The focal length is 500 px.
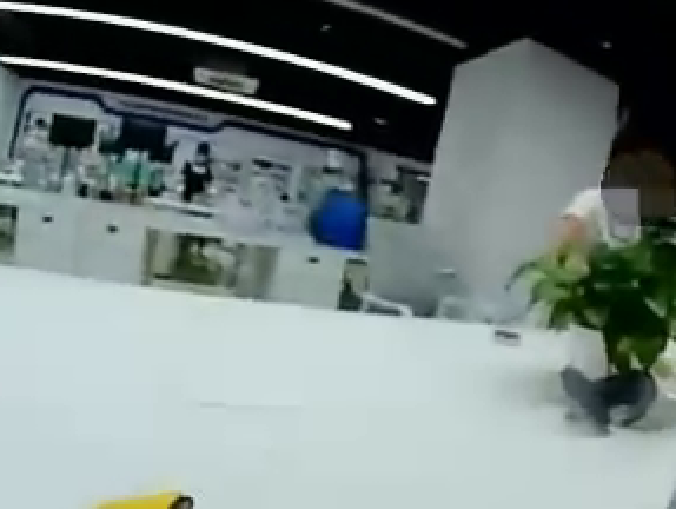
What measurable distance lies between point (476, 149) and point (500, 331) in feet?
6.042

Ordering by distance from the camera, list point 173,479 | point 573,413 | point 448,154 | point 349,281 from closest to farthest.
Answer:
point 173,479
point 573,413
point 349,281
point 448,154

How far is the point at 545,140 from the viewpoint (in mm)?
2629

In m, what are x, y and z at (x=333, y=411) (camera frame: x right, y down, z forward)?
(-0.012, 0.200, 0.623)

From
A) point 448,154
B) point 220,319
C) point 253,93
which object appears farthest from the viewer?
point 253,93

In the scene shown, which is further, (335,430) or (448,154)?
(448,154)

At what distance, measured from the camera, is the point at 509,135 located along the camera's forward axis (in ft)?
8.521

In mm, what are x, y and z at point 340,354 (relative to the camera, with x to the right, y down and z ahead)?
(1, 177, 881)

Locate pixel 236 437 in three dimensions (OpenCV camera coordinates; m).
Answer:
(-0.117, 0.192, 0.507)

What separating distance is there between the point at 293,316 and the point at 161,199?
3.385m

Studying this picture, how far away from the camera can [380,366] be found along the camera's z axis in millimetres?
842

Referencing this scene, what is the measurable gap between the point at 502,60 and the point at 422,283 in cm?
155.4

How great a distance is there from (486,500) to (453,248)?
8.398 feet

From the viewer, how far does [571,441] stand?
0.597 metres

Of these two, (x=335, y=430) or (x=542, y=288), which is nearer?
(x=335, y=430)

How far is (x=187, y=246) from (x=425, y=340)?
2649mm

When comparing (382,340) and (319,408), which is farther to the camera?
(382,340)

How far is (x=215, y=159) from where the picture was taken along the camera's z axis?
13.853 feet

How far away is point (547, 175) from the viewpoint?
2647 millimetres

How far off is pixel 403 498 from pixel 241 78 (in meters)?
4.296

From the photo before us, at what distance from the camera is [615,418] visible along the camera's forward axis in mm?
661

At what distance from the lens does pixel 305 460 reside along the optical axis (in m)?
0.484

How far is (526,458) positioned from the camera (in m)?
0.541
